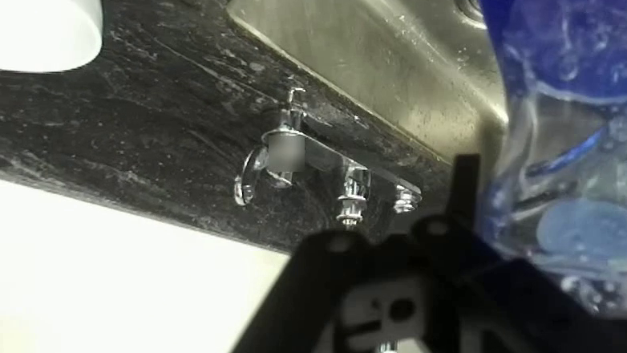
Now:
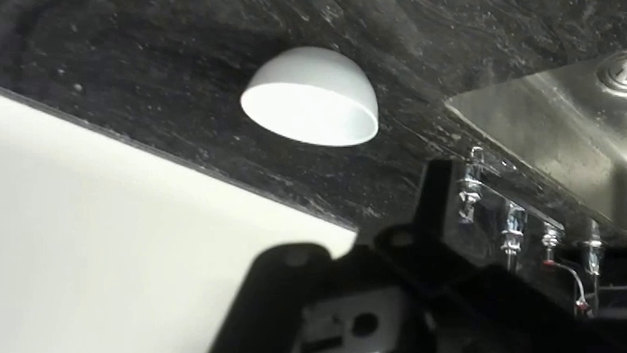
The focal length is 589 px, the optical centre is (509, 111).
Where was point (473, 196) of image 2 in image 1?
[289, 152]
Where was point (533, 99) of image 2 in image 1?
[374, 29]
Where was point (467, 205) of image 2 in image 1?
[282, 164]
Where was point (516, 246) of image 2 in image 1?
[357, 215]
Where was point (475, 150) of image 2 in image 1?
[294, 91]
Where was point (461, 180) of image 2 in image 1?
[274, 130]
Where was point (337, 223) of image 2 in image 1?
[73, 194]
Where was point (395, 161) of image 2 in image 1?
[177, 109]
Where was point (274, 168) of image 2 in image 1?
out of view
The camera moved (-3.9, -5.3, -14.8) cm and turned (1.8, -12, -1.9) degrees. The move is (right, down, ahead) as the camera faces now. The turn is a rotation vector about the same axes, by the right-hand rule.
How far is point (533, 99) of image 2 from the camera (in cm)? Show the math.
In image 1: (374, 29)
Lens distortion: small
Without the rotation = (374, 29) rotated by (-1.8, 12, 1.9) degrees = (502, 47)
Parallax in y = 47 - 99 = -52 px
Pixels from centre = 47 - 111 = -64 px
Depth = (focal length * move down - pixels from centre * move ahead) / parallax = (589 * (-5.3) - (-64) * (-14.8)) / (-52) = (-3121.7 - 947.2) / (-52) = -4068.9 / (-52) = 78.2 cm
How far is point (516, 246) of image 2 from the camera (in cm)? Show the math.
In image 1: (357, 215)
Lens distortion: small
Without the rotation = (357, 215) rotated by (-1.8, 12, 1.9) degrees = (480, 228)
Parallax in x = 480 - 516 = -36 px
Pixels from centre = 480 - 509 = -29 px
Depth = (focal length * move right - pixels from centre * move ahead) / parallax = (589 * (-3.9) - (-29) * (-14.8)) / (-36) = (-2297.1 - 429.2) / (-36) = -2726.3 / (-36) = 75.7 cm
